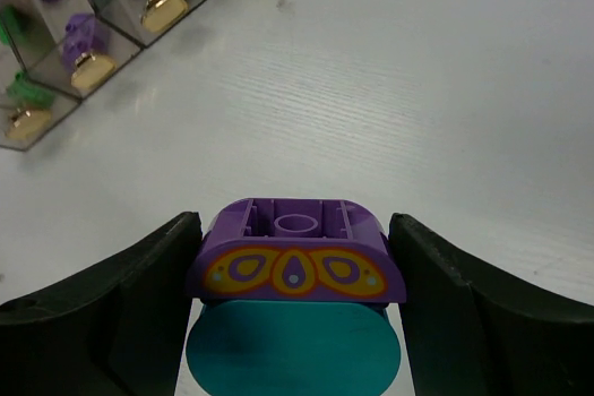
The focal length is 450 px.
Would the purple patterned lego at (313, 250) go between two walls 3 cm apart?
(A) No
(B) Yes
A
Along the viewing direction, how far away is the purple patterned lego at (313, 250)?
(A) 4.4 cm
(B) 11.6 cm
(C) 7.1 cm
B
